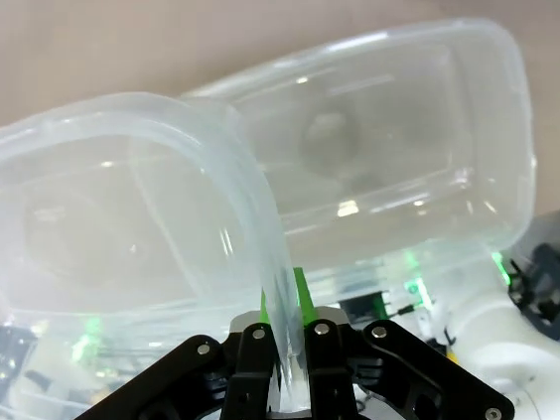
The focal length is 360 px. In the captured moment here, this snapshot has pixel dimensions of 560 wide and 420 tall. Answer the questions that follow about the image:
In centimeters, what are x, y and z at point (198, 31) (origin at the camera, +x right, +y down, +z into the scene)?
(-7.9, -17.2, 31.4)

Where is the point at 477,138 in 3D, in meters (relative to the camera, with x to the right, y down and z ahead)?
(0.213, -0.077, 0.347)

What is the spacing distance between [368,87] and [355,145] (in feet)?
0.197

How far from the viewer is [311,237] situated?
40.9 centimetres

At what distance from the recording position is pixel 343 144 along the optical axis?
0.359m

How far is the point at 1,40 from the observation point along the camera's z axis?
0.310m

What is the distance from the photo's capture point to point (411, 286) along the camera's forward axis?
0.577 m

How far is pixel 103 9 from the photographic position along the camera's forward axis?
30.2 cm

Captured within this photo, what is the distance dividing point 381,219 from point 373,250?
0.041 m

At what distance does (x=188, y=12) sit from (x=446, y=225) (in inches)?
14.27

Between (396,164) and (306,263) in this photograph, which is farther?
(306,263)

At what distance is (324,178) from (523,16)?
290 mm

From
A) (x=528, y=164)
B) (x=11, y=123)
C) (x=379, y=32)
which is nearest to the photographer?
(x=528, y=164)

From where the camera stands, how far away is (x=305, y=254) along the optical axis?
41.8 cm

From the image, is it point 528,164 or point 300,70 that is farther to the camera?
point 300,70

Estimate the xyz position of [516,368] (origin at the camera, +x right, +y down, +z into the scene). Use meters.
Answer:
(0.288, 0.193, 0.344)

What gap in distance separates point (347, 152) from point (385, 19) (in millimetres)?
140

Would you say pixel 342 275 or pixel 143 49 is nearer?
pixel 143 49

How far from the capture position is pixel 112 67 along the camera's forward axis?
33.0cm

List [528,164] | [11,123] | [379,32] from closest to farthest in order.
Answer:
[528,164] → [379,32] → [11,123]

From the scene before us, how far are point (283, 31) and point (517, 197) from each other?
0.265 meters

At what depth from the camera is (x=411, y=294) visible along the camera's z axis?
57.2 cm

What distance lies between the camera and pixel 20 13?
0.297 metres
